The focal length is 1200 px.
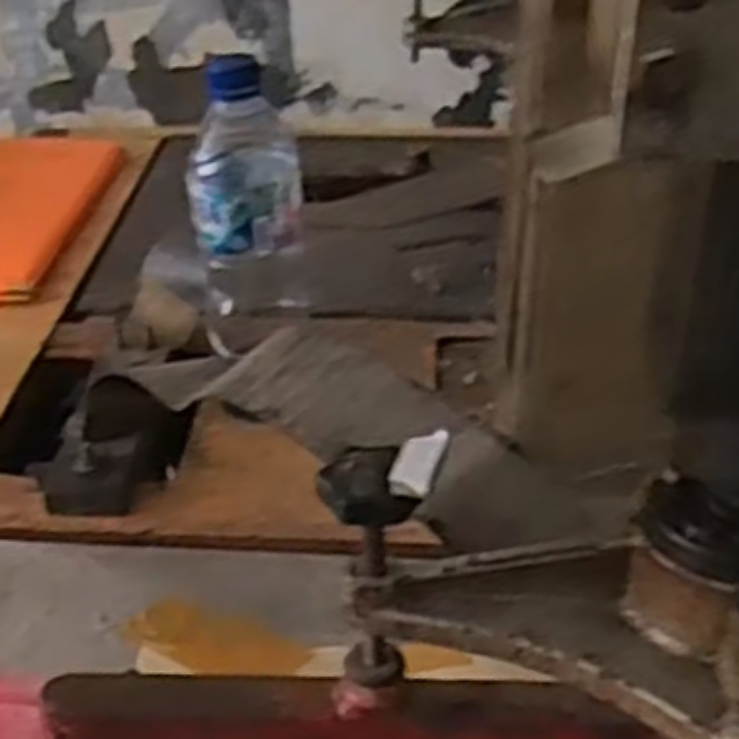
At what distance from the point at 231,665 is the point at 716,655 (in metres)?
0.280

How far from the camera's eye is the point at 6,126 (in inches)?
72.89

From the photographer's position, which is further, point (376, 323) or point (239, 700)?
point (376, 323)

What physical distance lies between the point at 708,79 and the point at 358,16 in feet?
4.915

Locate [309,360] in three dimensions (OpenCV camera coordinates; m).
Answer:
(-0.028, -0.003, 0.552)

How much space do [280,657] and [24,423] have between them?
302mm

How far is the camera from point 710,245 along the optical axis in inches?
12.92

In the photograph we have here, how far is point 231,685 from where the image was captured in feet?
1.468

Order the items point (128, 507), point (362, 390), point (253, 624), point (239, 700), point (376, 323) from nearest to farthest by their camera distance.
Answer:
point (239, 700)
point (362, 390)
point (253, 624)
point (128, 507)
point (376, 323)

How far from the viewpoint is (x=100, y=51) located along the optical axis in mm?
1797

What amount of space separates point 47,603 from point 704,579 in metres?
0.380

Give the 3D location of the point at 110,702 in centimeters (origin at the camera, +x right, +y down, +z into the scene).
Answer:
(-9.8, 12.6, 44.0)

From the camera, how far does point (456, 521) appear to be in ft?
1.532

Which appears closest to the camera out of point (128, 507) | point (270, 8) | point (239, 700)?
point (239, 700)

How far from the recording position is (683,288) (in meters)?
0.336

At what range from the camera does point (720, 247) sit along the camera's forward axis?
327mm

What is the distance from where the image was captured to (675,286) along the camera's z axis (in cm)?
33.6

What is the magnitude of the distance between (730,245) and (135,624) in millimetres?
399

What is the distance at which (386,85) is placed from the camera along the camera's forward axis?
1790mm

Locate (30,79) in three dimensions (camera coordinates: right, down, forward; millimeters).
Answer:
(-507, -429, 1819)

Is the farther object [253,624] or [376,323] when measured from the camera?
[376,323]

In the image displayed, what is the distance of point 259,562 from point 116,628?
3.42 inches

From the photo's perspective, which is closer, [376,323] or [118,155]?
[376,323]
